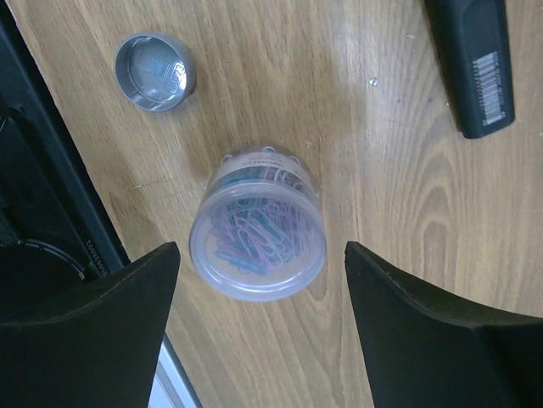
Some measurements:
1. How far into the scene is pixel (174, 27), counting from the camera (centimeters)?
14.8 cm
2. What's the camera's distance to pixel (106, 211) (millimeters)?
196 mm
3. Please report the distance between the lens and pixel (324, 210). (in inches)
7.6 in
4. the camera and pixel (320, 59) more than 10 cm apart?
Yes
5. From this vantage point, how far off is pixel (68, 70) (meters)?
0.156 m
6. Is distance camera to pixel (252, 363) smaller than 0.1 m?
No
